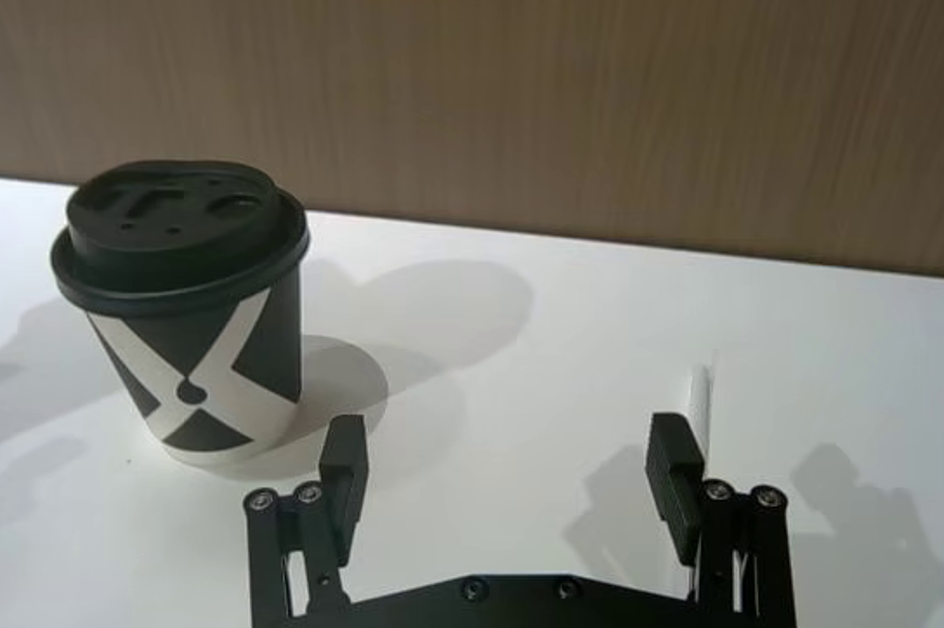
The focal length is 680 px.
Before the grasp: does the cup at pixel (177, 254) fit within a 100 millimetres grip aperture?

yes

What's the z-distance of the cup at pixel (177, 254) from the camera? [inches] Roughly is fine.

~9 inches

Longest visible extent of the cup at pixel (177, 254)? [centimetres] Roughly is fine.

~12 centimetres

